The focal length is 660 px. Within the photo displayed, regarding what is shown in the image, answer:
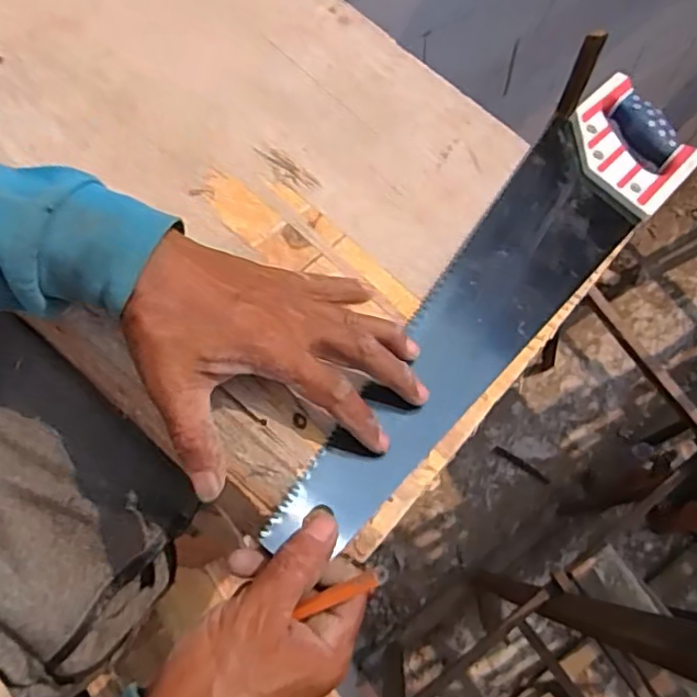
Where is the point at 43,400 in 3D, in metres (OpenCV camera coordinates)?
(-0.189, 0.033, 0.428)

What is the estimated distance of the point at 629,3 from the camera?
5.467 feet

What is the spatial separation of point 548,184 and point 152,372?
351mm

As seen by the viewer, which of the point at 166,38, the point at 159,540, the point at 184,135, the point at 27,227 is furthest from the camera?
the point at 166,38

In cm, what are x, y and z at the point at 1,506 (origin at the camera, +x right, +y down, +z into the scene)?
(-20.0, 9.2, 39.9)

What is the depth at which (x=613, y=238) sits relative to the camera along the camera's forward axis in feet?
1.67

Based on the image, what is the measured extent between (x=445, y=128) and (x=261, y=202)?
17.5cm

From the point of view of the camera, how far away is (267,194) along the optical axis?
46.1cm

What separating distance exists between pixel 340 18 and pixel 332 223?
0.22m

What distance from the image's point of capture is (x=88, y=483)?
0.41 m

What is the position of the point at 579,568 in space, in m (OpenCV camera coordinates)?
(0.662, 0.629, 1.823)

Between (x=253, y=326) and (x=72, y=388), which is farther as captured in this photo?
(x=72, y=388)

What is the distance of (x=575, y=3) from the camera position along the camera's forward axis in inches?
59.64

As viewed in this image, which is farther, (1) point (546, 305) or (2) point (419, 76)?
(2) point (419, 76)

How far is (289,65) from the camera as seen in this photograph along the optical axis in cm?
53.2

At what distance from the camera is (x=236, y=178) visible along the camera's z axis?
46.1cm

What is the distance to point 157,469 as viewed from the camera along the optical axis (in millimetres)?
449

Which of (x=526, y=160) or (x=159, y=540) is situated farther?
(x=526, y=160)

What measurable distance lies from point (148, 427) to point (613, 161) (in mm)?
423

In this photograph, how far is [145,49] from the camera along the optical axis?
1.677ft

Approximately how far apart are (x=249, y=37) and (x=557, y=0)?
3.954 ft

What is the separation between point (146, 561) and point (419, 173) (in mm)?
330

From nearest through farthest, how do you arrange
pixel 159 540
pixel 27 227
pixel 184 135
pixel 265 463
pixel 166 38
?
pixel 27 227, pixel 265 463, pixel 159 540, pixel 184 135, pixel 166 38
